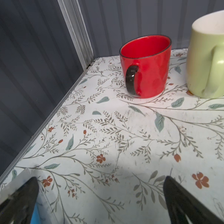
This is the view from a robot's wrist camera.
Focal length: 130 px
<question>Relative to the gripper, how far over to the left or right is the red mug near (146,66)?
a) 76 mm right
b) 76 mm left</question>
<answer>a</answer>
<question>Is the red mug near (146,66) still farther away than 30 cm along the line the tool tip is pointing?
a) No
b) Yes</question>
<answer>a</answer>
